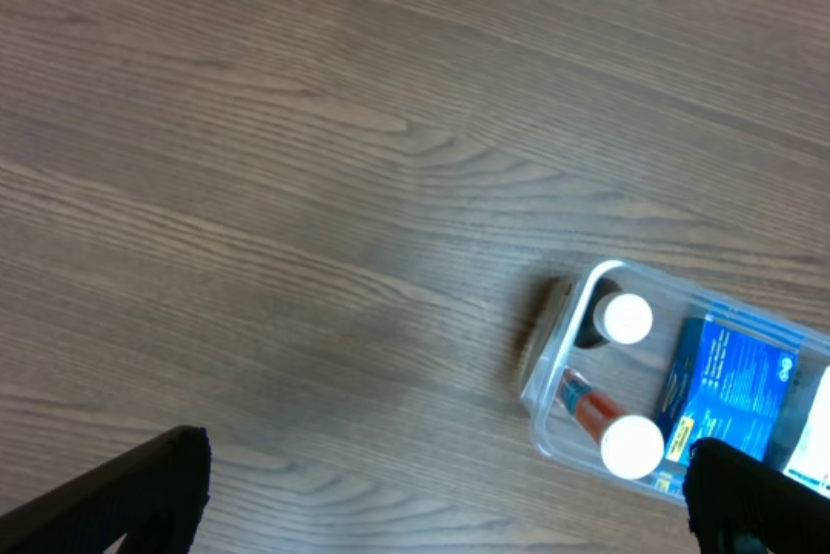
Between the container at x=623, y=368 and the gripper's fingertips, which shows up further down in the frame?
the gripper's fingertips
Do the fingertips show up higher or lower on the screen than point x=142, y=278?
lower
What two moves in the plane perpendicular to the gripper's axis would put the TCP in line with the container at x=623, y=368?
right: 146 mm, then down: 176 mm
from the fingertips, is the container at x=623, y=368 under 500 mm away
yes
